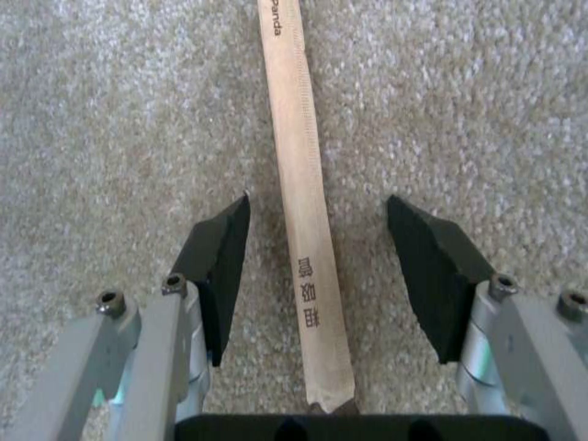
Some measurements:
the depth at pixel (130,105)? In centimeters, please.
15.2 cm
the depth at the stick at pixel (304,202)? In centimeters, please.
12.6 cm
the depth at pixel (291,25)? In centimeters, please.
13.2 cm
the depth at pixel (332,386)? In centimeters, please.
11.9 cm
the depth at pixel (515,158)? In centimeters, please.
11.7 cm
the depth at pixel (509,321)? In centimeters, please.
6.9 cm
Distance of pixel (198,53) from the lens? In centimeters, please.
14.7 cm
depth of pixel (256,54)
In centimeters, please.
14.3 cm
